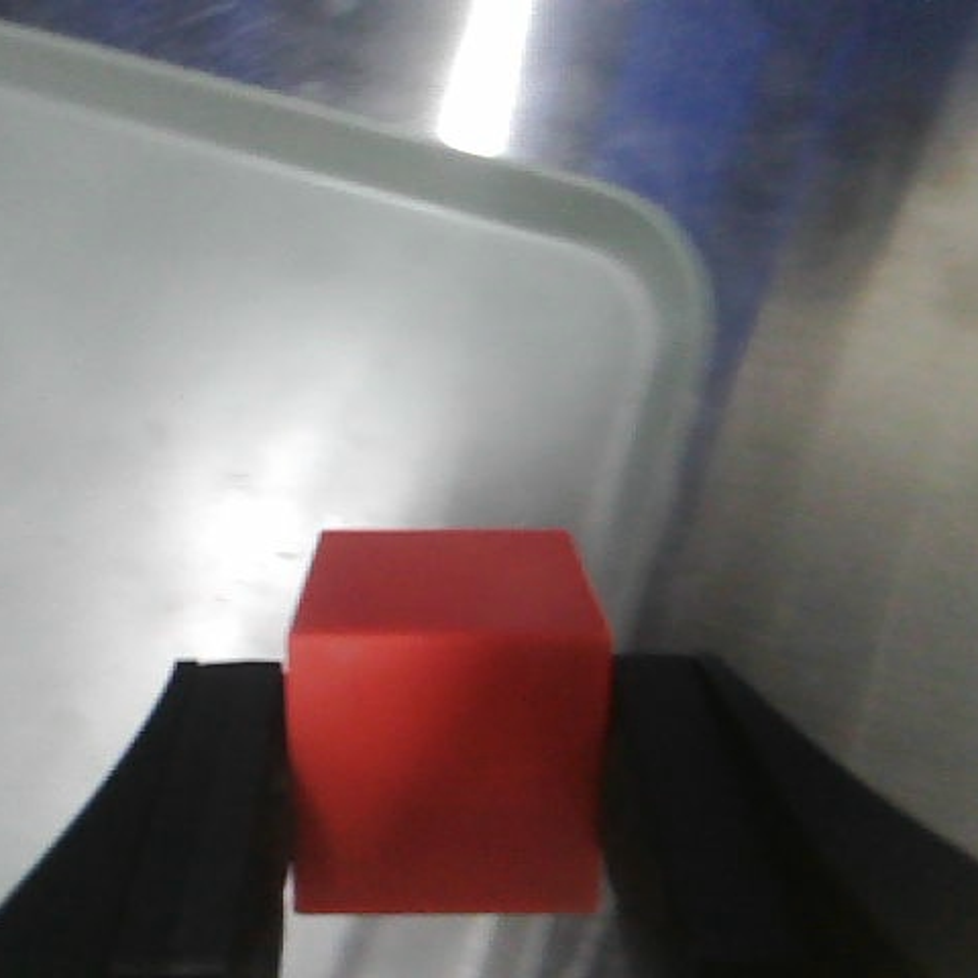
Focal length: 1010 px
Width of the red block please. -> 33 mm
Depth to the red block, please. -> 103 mm
